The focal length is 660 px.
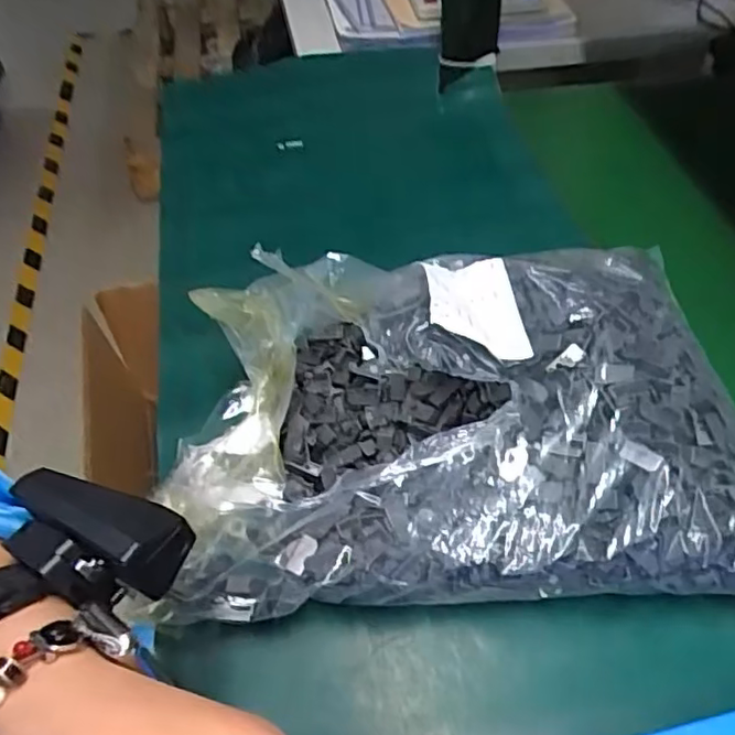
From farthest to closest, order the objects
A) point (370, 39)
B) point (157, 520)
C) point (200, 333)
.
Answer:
point (370, 39), point (200, 333), point (157, 520)

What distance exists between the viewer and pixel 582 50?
825 millimetres

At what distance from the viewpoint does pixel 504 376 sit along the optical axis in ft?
1.08

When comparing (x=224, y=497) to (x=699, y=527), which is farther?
(x=224, y=497)

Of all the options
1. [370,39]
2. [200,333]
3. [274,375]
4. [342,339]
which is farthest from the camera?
[370,39]

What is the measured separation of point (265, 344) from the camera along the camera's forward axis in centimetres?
38.3

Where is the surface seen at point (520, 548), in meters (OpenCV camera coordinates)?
(0.077, 0.091, 0.318)

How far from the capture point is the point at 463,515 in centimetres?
31.9

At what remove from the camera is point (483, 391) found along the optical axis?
37.4 centimetres

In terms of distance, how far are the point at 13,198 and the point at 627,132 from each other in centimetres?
171.0

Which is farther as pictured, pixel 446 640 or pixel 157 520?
pixel 446 640

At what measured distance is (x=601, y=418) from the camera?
32.9 cm

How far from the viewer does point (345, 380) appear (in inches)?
16.75

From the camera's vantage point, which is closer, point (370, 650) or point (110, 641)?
point (110, 641)

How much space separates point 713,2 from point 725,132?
312mm

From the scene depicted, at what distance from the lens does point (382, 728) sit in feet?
1.04

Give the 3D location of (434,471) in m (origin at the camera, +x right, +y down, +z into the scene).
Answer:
(0.035, 0.053, 0.331)

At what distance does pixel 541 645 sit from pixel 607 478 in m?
0.10

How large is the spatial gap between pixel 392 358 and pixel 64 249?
176.8cm

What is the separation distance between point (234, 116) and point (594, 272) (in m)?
0.48

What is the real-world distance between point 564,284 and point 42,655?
1.008 feet

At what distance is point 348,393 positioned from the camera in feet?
1.38

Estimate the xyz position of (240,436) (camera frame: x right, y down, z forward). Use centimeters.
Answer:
(-7.3, 4.2, 39.4)
